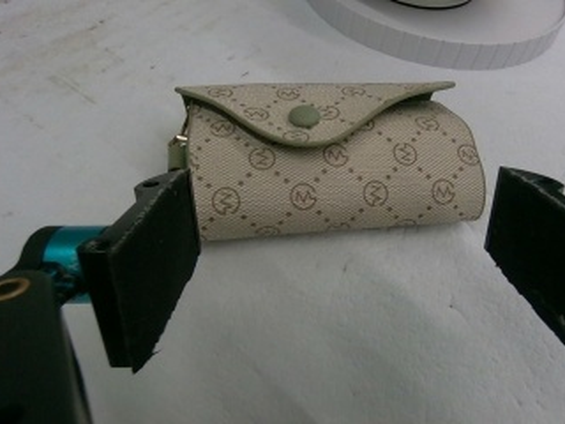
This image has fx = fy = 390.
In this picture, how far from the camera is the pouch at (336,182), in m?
0.123 m
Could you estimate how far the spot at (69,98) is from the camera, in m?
0.175 m
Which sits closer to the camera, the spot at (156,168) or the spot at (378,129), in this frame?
the spot at (378,129)
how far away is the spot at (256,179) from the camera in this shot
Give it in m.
0.122 m
